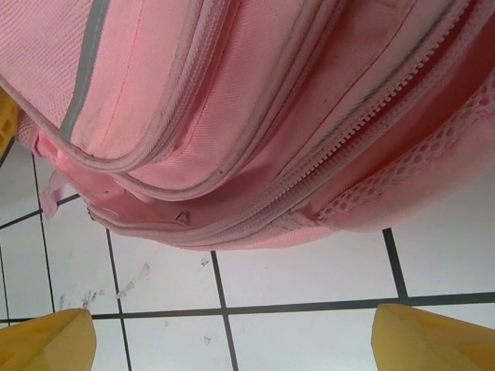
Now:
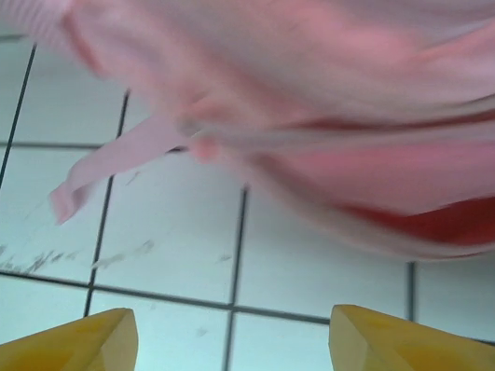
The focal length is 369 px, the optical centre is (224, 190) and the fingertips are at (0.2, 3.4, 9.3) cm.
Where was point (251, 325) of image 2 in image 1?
[244, 324]
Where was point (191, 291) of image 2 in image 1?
[188, 303]
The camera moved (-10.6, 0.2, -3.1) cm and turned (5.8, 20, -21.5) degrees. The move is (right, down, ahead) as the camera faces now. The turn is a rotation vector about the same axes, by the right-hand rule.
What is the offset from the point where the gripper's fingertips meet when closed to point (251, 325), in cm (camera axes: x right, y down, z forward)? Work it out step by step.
Match in image 1: (244, 324)
Lens distortion: small
Without the rotation = (244, 324) rotated by (-5.8, -20, 21.5) degrees = (47, 351)
Disparity in x = 47 - 251 = -204 px
Pixels from centre = 47 - 224 = -177 px
Depth = (focal length · move right - pixels from centre · move ahead) / disparity = (369 · (-10.6) - (-177) · (-3.1)) / (-204) = (-3911.4 - 548.7) / (-204) = -4460.1 / (-204) = 21.9 cm
Right of the camera = (x - centre x) · depth / focal length = (251 - 224) · 21.9 / 369 = 1.6 cm
Down from the camera = (y - centre y) · depth / focal length = (325 - 190) · 21.9 / 369 = 8.0 cm
Offset = (right, down, depth) - fingertips = (1.6, 8.0, 21.9) - (0.2, 3.4, 9.3) = (1.4, 4.6, 12.6) cm
If I closed now, would that point be between the fingertips? no
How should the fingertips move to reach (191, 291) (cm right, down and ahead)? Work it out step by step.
Match in image 1: (188, 303)
Lens distortion: small
Without the rotation = (188, 303) rotated by (-5.8, -20, 21.5) degrees = (-10, 311)
Disparity in x = -10 - 191 = -201 px
Pixels from centre = -10 - 224 = -234 px
Depth = (focal length · move right - pixels from centre · move ahead) / disparity = (369 · (-10.6) - (-234) · (-3.1)) / (-201) = (-3911.4 - 725.4) / (-201) = -4636.8 / (-201) = 23.1 cm
Right of the camera = (x - centre x) · depth / focal length = (191 - 224) · 23.1 / 369 = -2.1 cm
Down from the camera = (y - centre y) · depth / focal length = (291 - 190) · 23.1 / 369 = 6.3 cm
Offset = (right, down, depth) - fingertips = (-2.1, 6.3, 23.1) - (0.2, 3.4, 9.3) = (-2.3, 2.9, 13.8) cm
If I closed now, would that point be between the fingertips? no
